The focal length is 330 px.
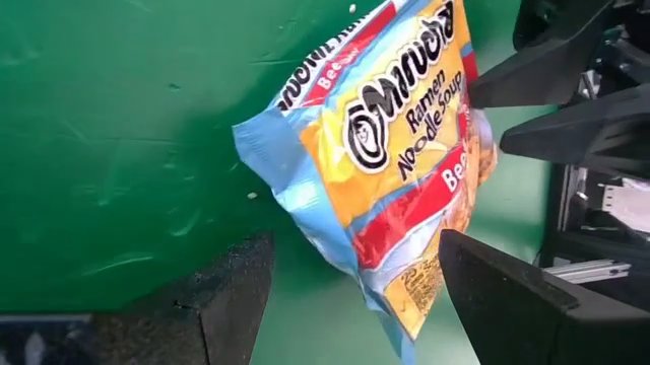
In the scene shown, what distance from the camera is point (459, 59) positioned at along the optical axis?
0.490ft

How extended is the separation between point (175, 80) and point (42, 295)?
0.06m

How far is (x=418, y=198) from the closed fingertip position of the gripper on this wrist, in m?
0.03

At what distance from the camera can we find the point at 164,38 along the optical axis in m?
0.08

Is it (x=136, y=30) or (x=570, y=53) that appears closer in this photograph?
(x=136, y=30)

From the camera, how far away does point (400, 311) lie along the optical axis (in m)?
0.12

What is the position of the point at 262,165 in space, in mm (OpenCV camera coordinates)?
(-18, -5, 90)

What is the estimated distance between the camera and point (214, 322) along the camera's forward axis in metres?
0.06

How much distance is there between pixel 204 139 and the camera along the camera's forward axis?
0.09 meters

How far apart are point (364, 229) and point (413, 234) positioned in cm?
2.6

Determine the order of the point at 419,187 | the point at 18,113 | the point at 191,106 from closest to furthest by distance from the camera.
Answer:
the point at 18,113
the point at 191,106
the point at 419,187

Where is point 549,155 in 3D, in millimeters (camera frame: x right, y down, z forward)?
(98, -13, 143)

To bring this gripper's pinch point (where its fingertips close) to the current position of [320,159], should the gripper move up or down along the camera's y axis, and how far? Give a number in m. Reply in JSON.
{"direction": "up", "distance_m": 0.026}

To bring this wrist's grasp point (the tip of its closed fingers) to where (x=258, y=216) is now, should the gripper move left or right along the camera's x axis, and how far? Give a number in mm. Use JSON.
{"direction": "left", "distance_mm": 33}

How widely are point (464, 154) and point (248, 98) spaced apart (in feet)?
0.32

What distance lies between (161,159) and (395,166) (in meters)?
0.07

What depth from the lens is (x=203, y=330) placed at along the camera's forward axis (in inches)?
2.36

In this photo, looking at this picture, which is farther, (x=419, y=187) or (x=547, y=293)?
(x=419, y=187)

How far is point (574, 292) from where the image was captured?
65mm

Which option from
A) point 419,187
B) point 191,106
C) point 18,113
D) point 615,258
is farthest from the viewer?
point 615,258

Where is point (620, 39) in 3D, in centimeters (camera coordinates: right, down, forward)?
(14.7, -7.4, 16.4)

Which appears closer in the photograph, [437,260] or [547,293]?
[547,293]

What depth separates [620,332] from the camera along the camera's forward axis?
0.157 feet

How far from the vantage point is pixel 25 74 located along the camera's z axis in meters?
0.06

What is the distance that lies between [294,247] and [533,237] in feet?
1.47

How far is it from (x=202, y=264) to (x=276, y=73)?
64 mm

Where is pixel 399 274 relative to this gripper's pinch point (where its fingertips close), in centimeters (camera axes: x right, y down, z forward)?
(1.5, 1.2, 0.6)
